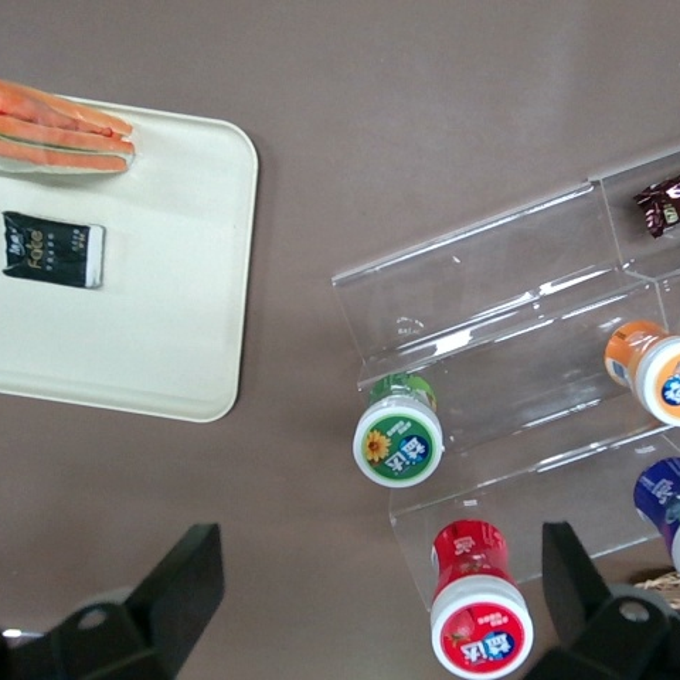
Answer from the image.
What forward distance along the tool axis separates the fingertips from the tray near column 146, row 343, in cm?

34.6 centimetres forward.

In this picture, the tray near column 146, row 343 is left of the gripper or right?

The answer is left.

